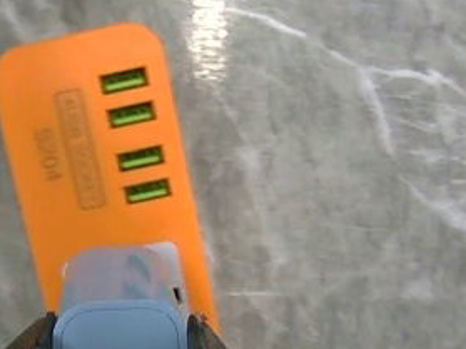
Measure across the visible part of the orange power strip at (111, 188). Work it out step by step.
Real span ≈ 4.8 cm
Edge pixels: (21, 207), (188, 173)
Span in pixels = √((188 - 21)² + (207 - 173)²) = 170 px
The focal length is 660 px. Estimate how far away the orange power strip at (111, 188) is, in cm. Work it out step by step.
Depth = focal length × real span / span in pixels = 660 × 4.8 / 170 = 18.6 cm
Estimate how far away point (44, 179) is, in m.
0.18
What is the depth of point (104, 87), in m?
0.18
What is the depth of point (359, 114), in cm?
21.2
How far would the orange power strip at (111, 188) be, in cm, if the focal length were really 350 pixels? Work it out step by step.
Depth = focal length × real span / span in pixels = 350 × 4.8 / 170 = 9.9 cm
